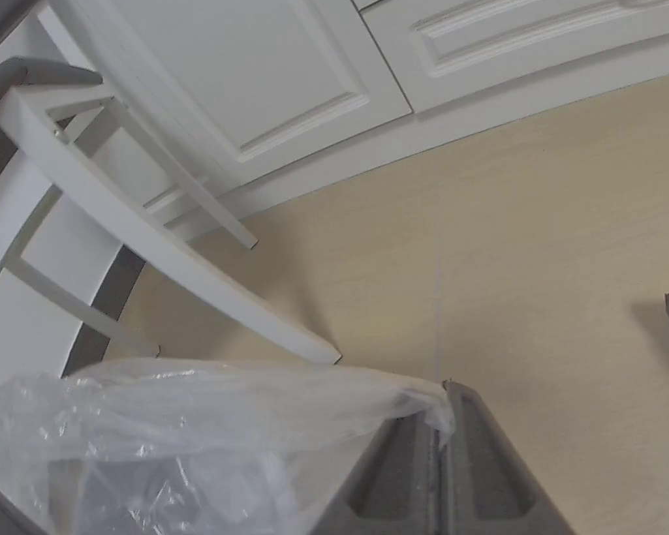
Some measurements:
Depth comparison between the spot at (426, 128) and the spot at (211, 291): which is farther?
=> the spot at (426, 128)
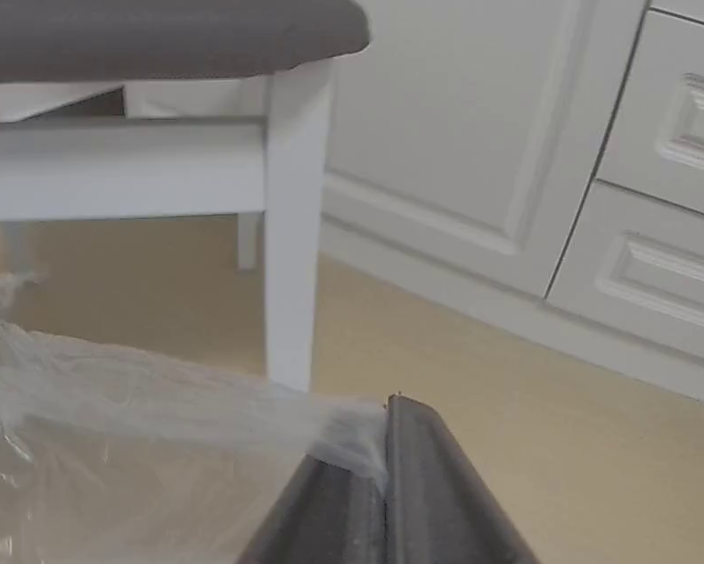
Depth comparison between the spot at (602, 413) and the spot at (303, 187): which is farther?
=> the spot at (602, 413)
